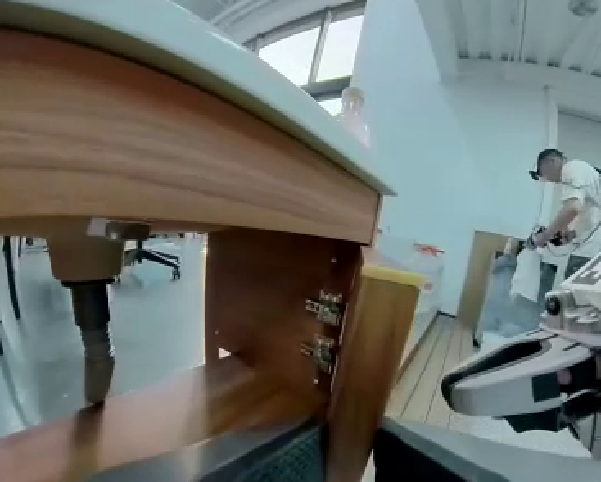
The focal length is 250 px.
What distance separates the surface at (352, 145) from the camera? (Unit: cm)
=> ~22.6 centimeters
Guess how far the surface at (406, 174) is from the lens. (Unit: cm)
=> ~264.4 centimeters
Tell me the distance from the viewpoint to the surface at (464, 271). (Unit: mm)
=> ~2176 millimeters
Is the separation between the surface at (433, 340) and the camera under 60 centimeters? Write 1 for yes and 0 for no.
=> 0
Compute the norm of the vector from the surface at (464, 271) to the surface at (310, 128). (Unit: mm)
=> ~2616 millimeters
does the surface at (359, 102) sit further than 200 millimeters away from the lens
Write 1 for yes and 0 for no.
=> 1
